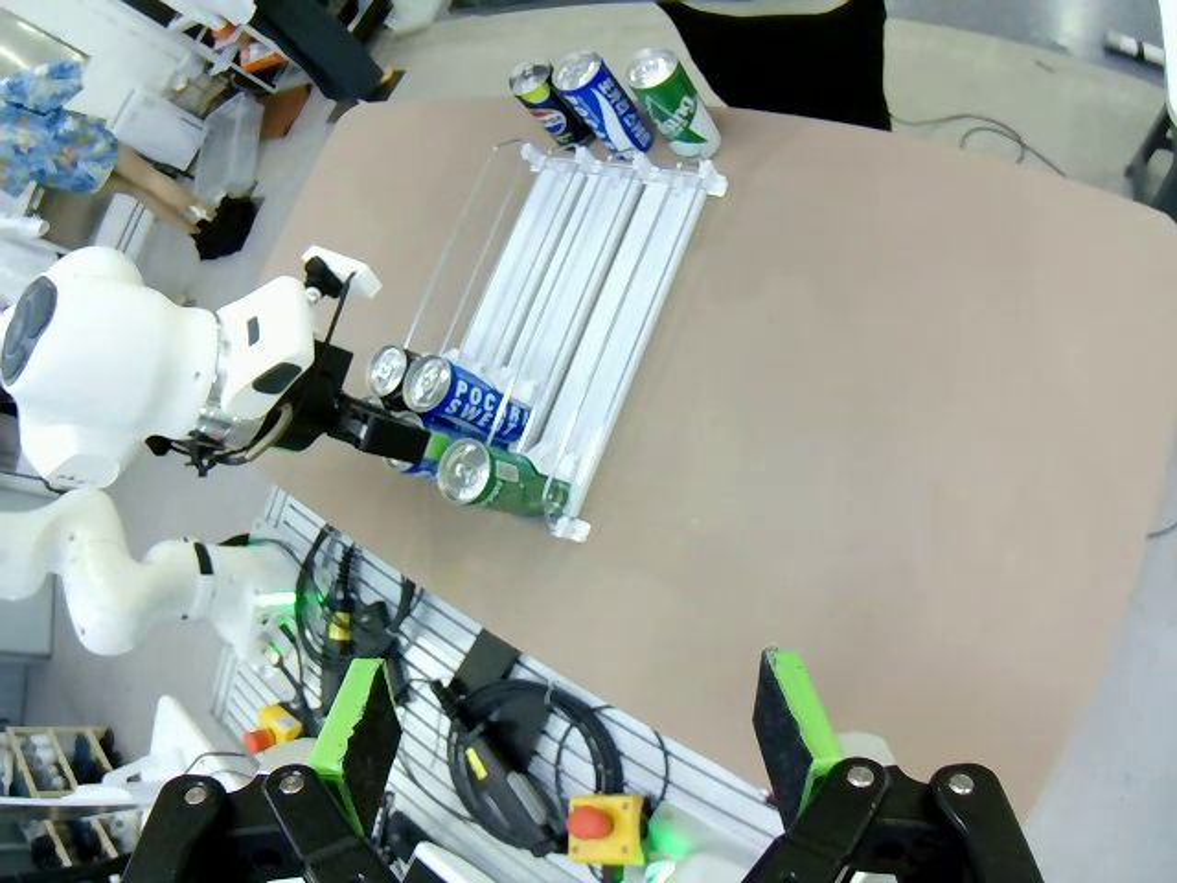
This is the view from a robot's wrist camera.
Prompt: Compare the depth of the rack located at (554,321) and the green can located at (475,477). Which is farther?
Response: The rack.

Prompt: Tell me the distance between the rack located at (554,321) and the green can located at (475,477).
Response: 230 mm.

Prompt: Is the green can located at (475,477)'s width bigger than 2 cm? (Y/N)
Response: Y.

